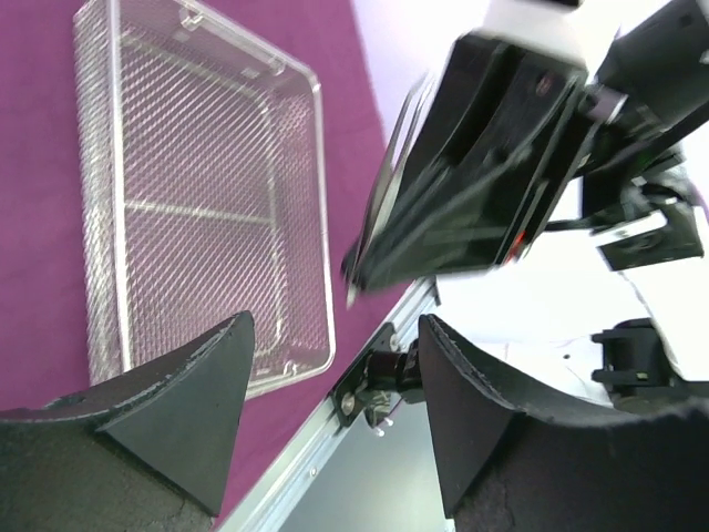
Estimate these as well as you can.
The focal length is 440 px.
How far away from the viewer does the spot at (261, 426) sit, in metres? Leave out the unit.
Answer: 0.496
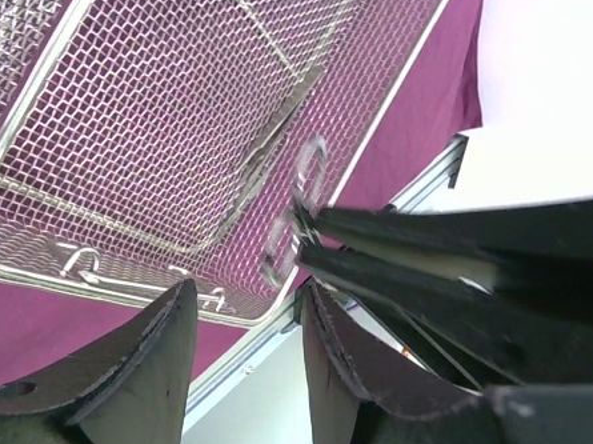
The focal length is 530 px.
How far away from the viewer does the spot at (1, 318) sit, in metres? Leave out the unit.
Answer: 0.272
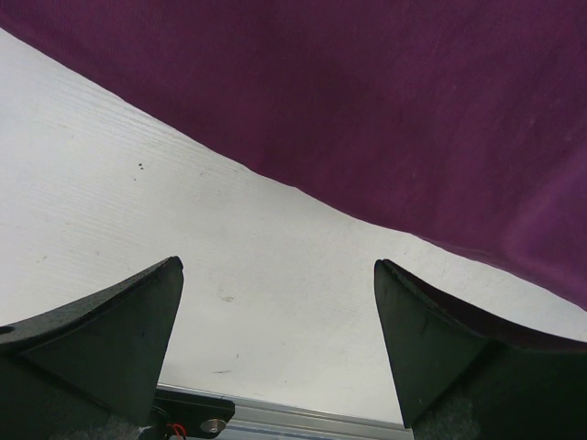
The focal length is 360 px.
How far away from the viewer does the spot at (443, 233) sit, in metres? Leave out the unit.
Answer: 0.223
